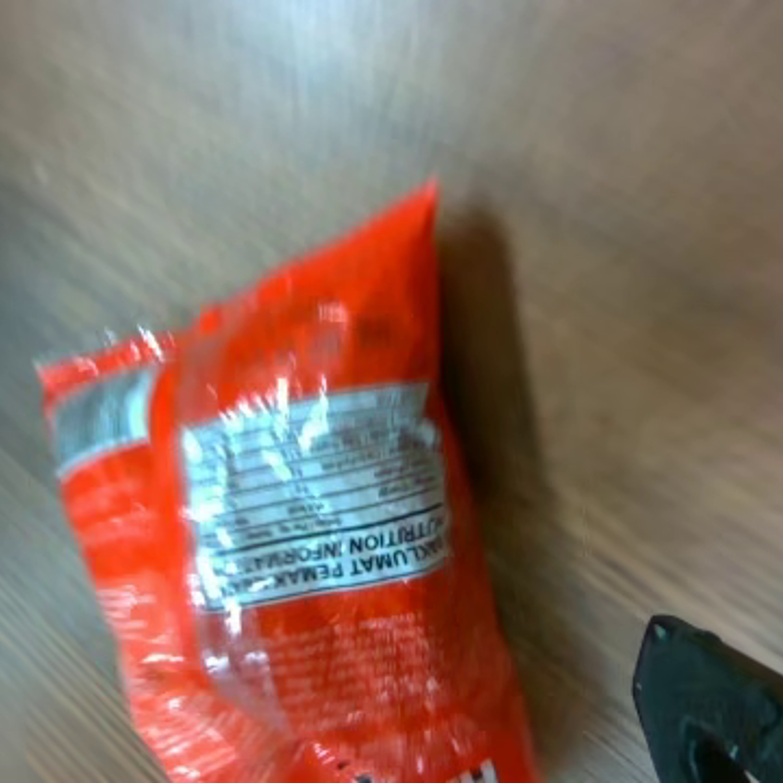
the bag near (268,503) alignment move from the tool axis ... 0.5 centimetres left and 0.9 centimetres up
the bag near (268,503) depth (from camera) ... 11.0 centimetres
